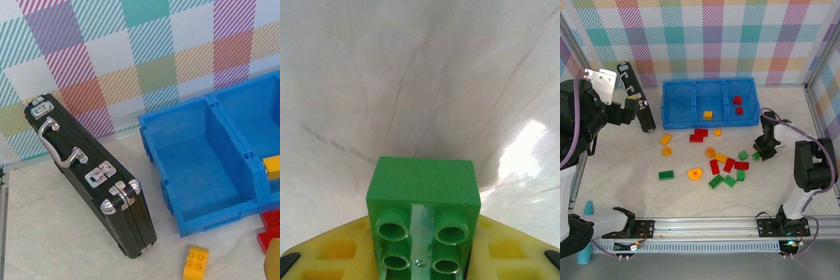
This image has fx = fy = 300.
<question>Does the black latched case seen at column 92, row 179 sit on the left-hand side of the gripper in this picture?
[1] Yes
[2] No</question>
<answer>1</answer>
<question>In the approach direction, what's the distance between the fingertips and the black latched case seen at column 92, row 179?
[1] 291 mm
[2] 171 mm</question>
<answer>1</answer>
